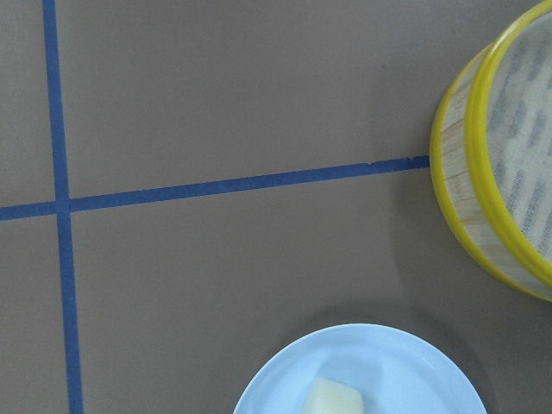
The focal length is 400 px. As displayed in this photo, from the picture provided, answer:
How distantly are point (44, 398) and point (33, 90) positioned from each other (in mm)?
228

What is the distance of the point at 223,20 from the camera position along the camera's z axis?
12.61 inches

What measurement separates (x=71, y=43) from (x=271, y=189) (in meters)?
0.194

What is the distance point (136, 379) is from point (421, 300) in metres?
0.215

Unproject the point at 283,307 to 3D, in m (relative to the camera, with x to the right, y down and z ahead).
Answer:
(0.005, 0.072, 0.296)

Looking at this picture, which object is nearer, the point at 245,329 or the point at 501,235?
the point at 501,235

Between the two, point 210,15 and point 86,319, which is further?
point 210,15

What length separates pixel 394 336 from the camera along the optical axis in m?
0.280

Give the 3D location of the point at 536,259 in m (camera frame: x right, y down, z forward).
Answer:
(0.157, 0.030, 0.242)

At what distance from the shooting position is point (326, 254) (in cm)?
30.2

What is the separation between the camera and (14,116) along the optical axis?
0.305 meters

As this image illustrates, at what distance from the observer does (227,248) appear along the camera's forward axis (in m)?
0.300

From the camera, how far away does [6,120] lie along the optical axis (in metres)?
0.304

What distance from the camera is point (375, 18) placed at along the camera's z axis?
0.325 meters

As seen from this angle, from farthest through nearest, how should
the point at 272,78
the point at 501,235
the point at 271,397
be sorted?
the point at 272,78
the point at 271,397
the point at 501,235

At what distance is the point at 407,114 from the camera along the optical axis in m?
0.316

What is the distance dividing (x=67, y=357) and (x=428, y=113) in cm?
32.6

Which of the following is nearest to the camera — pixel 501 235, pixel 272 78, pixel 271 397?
pixel 501 235

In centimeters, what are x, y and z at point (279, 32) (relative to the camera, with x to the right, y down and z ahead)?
(0.2, -14.2, 32.1)

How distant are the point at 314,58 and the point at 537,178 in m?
0.188

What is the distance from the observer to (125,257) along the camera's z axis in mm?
296

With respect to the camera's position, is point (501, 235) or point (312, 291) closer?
point (501, 235)

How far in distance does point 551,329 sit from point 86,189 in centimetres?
36.5
